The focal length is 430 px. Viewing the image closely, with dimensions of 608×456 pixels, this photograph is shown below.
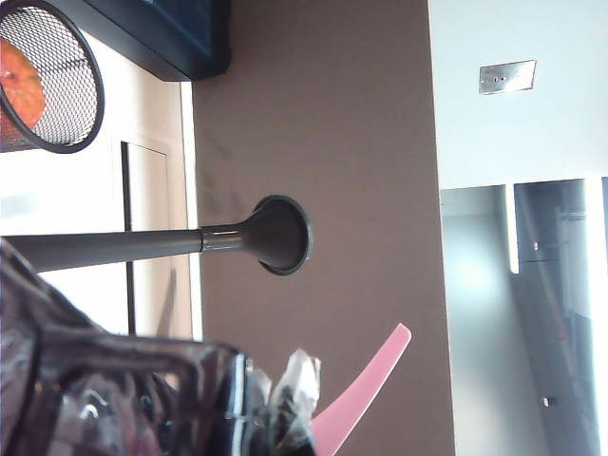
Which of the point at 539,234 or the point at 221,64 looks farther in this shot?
the point at 539,234

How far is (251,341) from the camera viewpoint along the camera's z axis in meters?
0.58

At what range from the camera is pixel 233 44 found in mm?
599

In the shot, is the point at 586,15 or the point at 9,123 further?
the point at 586,15

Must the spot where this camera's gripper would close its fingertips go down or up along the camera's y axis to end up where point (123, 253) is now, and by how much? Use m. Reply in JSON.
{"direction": "up", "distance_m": 0.023}

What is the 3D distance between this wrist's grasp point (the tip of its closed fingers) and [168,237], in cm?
16.6

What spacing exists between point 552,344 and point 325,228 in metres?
4.76

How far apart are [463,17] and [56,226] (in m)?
3.06

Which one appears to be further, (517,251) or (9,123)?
(517,251)

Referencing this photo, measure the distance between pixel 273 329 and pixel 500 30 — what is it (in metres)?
2.97

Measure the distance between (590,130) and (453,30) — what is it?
1.30 m

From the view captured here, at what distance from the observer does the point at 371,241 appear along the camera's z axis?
0.56 m

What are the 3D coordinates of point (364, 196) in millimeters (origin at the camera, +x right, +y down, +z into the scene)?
(72, -40, 566)

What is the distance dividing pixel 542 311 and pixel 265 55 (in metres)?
4.75

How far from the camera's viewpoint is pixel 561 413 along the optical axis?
439.3cm

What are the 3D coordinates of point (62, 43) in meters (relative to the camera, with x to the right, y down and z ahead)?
(-0.172, -0.128, 0.302)

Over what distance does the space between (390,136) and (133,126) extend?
0.32m

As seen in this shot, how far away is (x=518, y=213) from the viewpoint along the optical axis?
4515mm

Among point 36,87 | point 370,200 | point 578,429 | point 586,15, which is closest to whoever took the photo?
point 36,87

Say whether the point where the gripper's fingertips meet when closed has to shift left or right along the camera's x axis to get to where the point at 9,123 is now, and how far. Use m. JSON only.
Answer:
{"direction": "left", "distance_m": 0.166}

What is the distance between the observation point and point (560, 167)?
350.5 cm

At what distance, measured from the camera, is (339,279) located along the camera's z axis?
56.6cm

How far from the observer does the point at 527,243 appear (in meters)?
4.51

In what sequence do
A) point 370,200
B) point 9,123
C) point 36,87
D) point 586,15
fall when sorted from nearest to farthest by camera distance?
1. point 9,123
2. point 36,87
3. point 370,200
4. point 586,15

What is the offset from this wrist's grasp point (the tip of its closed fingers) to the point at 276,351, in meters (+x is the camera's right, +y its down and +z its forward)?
(-0.034, 0.130, 0.480)

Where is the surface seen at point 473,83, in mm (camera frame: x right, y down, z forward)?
(1193, -1043, 3156)

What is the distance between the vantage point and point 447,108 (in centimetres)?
336.4
